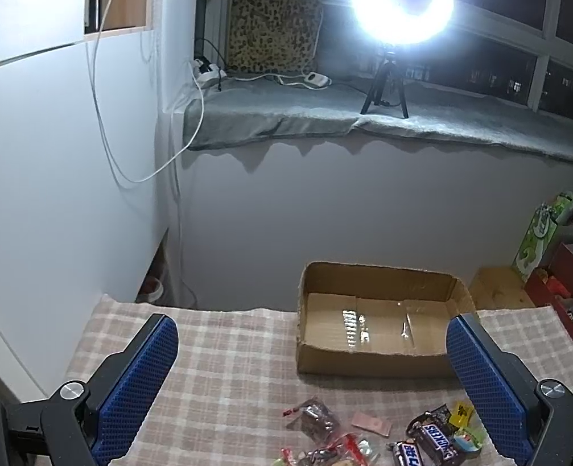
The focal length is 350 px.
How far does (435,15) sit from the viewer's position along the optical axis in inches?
28.18

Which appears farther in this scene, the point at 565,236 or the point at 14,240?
the point at 565,236

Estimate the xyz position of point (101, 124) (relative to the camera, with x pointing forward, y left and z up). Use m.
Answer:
(0.496, 0.306, 0.172)

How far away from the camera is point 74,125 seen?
1.360 feet

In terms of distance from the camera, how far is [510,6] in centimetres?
117.5

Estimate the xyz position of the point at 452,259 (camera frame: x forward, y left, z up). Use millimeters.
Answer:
(1013, -520, -88)

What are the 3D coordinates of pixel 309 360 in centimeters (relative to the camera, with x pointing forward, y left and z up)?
(41.9, -2.7, -16.0)

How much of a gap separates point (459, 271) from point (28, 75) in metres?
1.180

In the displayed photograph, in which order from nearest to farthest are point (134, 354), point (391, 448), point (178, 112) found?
1. point (134, 354)
2. point (391, 448)
3. point (178, 112)

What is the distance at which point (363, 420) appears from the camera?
381 mm

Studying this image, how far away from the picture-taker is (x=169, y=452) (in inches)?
13.06

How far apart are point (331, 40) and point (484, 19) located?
2.546 feet

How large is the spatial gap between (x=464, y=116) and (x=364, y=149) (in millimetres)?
439

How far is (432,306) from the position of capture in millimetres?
545

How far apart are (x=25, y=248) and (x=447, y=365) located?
1.790 feet

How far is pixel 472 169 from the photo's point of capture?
2.767ft

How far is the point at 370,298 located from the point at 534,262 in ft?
2.440

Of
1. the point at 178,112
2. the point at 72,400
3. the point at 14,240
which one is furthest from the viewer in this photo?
the point at 178,112

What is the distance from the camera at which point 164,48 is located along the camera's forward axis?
69.2 centimetres

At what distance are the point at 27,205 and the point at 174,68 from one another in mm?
613

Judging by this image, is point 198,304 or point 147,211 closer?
point 147,211

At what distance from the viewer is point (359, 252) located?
99.2 centimetres

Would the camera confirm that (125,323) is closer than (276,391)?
No
